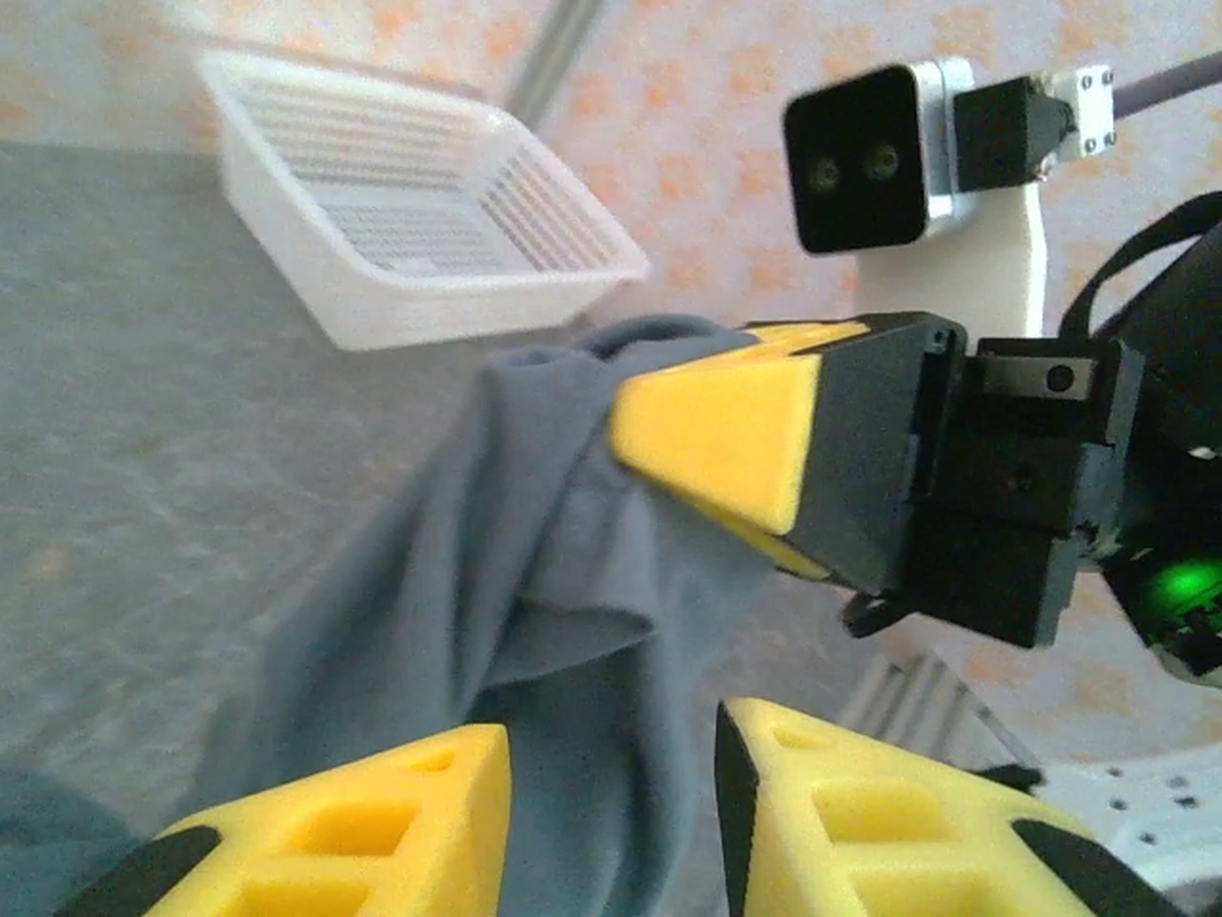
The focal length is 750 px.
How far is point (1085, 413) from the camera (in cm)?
15.8
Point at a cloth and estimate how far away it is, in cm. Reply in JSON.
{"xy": [537, 593], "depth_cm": 14.5}
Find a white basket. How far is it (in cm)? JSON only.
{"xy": [422, 220], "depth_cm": 75.3}
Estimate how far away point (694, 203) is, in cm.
78.1
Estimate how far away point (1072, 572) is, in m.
0.16
